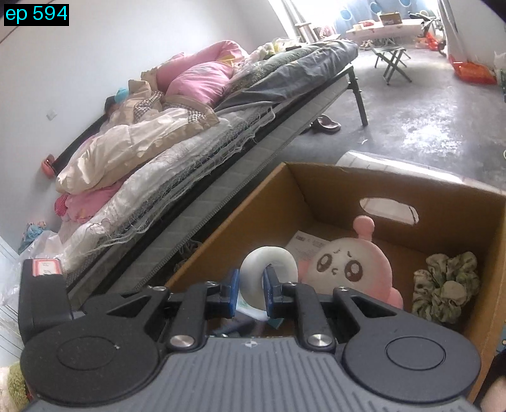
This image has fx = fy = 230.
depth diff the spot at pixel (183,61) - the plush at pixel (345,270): 70.5 centimeters.
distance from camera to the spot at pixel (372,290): 18.3 centimeters.
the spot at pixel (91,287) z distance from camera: 55.7 centimeters.
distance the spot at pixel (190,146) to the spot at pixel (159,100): 49.5 centimeters.
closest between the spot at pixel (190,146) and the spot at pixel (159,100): The spot at pixel (190,146).
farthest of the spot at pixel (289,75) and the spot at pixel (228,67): The spot at pixel (228,67).
